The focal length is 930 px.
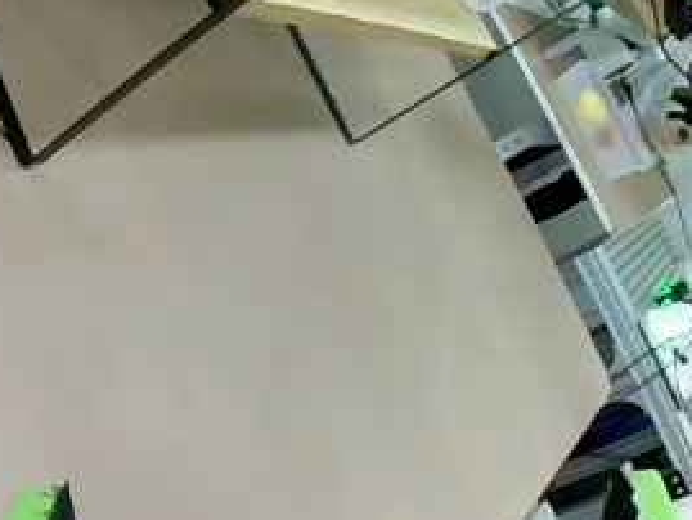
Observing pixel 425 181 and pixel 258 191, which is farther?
pixel 425 181

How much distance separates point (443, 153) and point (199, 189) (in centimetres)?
45.9

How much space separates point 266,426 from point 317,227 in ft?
0.673

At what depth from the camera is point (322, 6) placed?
0.497 metres

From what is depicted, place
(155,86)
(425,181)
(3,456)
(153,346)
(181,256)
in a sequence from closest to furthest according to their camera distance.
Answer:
(3,456), (153,346), (181,256), (155,86), (425,181)

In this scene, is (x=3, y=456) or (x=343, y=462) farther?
(x=343, y=462)

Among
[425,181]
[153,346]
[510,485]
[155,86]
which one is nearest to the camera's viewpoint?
[153,346]

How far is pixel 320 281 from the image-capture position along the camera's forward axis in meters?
0.687

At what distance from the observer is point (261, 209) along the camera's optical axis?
666 millimetres

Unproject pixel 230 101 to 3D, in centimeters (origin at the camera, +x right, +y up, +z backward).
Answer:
(-8.7, 12.1, -70.1)

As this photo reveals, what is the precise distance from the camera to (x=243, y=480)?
52.4cm

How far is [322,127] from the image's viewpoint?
0.809m

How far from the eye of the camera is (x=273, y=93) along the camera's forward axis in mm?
764

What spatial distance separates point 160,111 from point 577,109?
160.3 cm

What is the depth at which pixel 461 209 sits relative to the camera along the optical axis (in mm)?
994

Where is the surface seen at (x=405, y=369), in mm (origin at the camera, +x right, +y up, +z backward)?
(48, -86, -736)

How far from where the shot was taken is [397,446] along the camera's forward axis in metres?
0.679

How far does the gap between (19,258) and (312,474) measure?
23.6 centimetres

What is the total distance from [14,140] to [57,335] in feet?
0.375

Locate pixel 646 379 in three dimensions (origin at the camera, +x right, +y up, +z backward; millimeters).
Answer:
(676, -267, -2008)

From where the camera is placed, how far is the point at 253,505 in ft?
1.711

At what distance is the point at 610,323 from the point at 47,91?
1.713 meters
